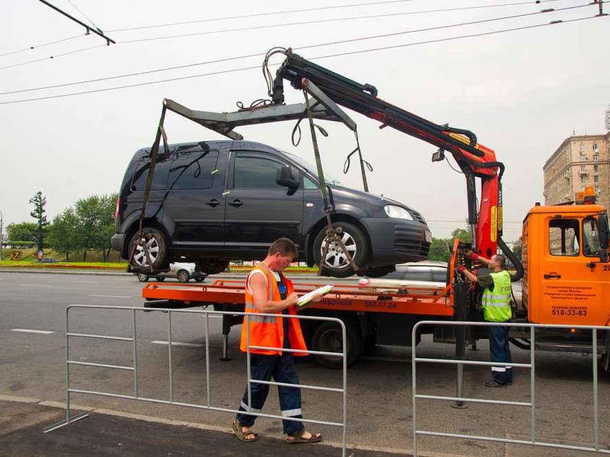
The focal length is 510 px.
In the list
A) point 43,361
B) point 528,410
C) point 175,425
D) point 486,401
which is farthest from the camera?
point 43,361

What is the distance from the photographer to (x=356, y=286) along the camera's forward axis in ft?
26.7

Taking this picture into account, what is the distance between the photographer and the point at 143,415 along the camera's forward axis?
5.43 meters

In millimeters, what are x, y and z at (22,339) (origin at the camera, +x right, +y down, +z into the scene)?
(-5614, 2199, 10345)

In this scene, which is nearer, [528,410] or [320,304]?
[528,410]

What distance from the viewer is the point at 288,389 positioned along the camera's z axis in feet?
14.8

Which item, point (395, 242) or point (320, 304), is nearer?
point (395, 242)

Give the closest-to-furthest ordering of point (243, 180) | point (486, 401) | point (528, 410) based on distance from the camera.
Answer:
point (486, 401) → point (528, 410) → point (243, 180)

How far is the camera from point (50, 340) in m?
10.2

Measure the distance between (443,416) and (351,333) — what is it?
84.0 inches

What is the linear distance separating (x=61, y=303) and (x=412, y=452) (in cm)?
1369

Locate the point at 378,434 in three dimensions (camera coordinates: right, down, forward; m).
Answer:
(0.71, 1.99, 4.94)

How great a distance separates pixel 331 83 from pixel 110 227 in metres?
66.0

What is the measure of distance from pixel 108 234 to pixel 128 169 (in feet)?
212

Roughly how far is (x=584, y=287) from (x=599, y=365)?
3.92 ft

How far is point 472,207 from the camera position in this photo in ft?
25.3

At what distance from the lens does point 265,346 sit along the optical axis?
4.44 meters

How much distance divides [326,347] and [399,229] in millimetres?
2274

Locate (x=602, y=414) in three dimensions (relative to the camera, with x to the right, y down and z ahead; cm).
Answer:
(319, 200, 545)

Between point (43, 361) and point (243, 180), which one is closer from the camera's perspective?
point (243, 180)

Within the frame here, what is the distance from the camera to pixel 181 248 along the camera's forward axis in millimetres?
7074

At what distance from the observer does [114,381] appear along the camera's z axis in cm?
726

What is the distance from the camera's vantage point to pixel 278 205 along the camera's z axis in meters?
6.68
